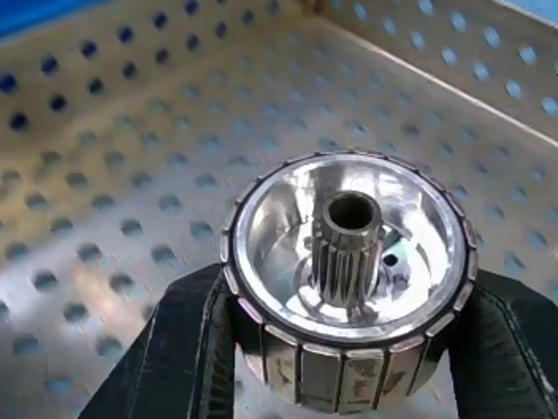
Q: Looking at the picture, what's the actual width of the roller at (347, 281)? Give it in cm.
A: about 3 cm
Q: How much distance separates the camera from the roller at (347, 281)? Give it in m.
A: about 0.08 m
